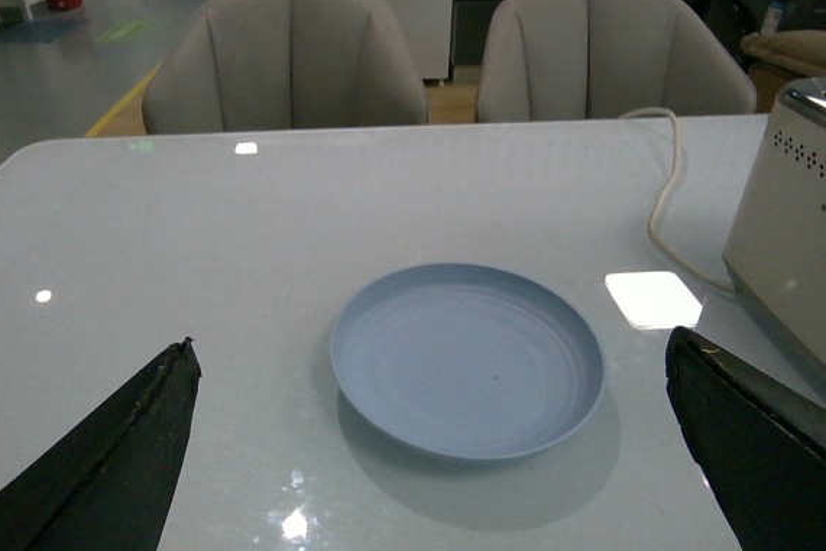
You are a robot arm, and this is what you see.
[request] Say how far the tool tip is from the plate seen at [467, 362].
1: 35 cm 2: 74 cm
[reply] 1
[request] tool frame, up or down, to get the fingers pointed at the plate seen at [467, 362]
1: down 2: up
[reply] 1
